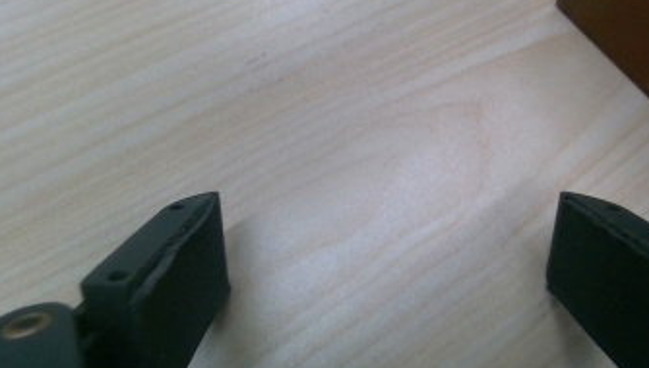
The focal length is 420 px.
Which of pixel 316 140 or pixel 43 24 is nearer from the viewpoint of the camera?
pixel 316 140

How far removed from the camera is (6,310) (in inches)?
4.12

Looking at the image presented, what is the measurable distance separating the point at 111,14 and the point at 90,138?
0.047 metres

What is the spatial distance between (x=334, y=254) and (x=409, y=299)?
2.2 centimetres

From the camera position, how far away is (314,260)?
107mm

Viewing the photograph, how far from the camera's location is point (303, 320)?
10.1 centimetres

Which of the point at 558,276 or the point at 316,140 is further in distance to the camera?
the point at 316,140

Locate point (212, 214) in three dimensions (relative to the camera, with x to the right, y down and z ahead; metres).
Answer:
(-0.022, 0.006, 0.084)

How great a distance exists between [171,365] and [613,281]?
0.248ft

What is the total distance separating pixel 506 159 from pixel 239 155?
75mm

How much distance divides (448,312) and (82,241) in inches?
3.75

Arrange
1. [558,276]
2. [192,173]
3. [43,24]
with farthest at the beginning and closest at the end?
1. [43,24]
2. [192,173]
3. [558,276]

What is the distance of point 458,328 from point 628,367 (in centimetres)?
3.7

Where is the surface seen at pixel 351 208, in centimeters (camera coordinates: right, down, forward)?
(0.7, 0.6, 11.2)

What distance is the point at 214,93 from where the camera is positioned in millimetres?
128

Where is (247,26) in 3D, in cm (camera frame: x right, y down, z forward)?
(-2.5, -5.1, 13.8)

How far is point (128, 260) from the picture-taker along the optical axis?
0.218 feet

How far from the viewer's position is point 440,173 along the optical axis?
11.5cm

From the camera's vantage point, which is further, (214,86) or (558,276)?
(214,86)

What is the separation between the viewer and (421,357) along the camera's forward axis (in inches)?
3.82

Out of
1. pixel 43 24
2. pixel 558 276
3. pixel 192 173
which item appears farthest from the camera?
pixel 43 24

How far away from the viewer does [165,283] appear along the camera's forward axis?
0.215ft

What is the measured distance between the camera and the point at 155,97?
0.423ft
